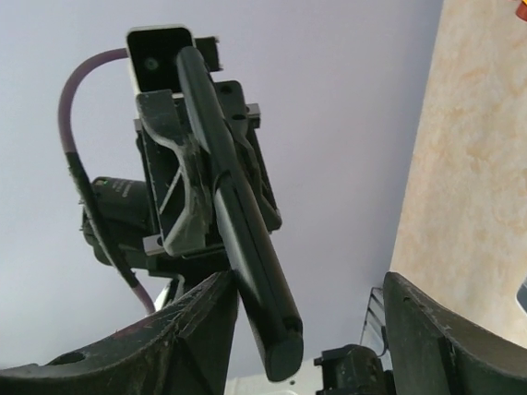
Operator: How far apart sideways are the gripper tips and the slim black oblong remote control located at x=245, y=240, and in what direction? Answer in centimetres. Tell me briefly.
Robot: 2.0 cm left or so.
